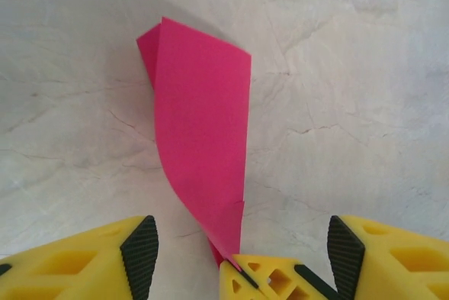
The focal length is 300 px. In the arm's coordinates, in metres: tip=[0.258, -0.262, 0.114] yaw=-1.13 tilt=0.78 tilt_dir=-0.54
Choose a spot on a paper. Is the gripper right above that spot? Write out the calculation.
Paper: at (201, 124)
Where the gripper would land: (128, 172)
Gap right in the picture ≈ 0.045 m
Gap up in the picture ≈ 0.026 m
Picture right, in the arm's axes = (cos(yaw), sin(yaw)) = (cos(-1.13), sin(-1.13)) = (0.427, -0.904)
Picture up, in the arm's axes = (-sin(yaw), cos(yaw)) = (0.904, 0.427)
Move = gap right × picture right + gap up × picture up = 0.045 × (0.427, -0.904) + 0.026 × (0.904, 0.427) = (0.043, -0.030) m
Target = tip + move = (0.258, -0.262) + (0.043, -0.030) = (0.301, -0.292) m
Length of the move = √(0.043² + (-0.030)²) = 0.052 m
Lined up (within 0.02 m)? 0.052 ≥ 0.02, so no
